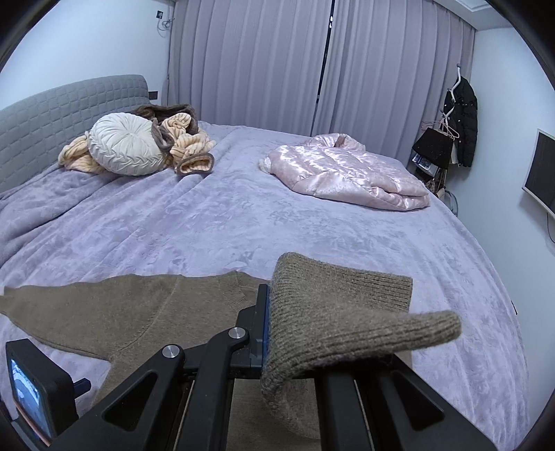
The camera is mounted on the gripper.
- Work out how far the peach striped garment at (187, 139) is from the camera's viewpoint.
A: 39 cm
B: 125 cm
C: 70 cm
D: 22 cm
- C
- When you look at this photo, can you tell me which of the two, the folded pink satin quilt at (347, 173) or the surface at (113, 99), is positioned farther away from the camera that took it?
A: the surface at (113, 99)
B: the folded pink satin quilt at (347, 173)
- A
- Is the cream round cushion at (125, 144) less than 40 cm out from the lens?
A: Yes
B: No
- B
